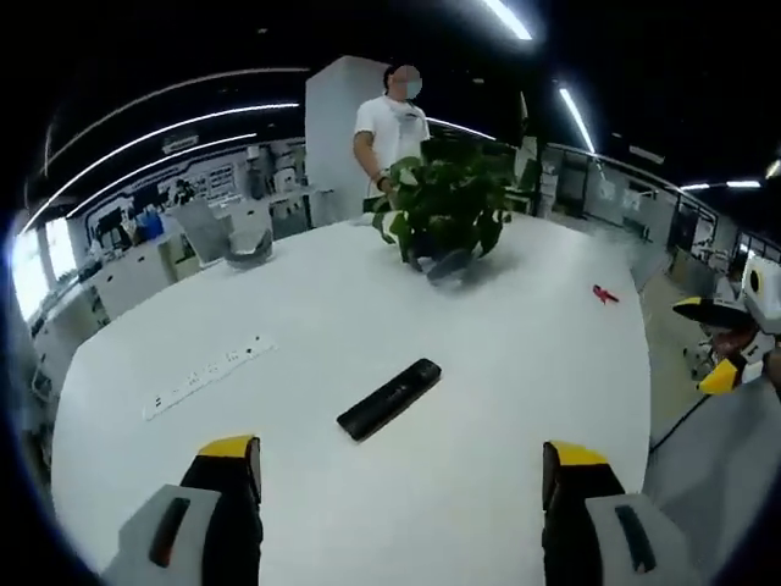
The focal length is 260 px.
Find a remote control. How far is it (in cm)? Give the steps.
Position in the image: (391, 398)
Edges: (382, 386), (401, 412)
Size in pixels = sqrt((401 - 382)^2 + (412 - 386)^2) = 32 px
Actual size ≈ 4.1 cm
Distance from the camera = focal length * actual size / size in pixels = 260 * 4.1 / 32 = 33.3 cm
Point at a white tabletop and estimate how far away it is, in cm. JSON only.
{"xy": [488, 366], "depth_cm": 36.4}
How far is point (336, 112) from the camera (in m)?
1.953
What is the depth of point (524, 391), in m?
0.321
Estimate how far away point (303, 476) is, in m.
0.222
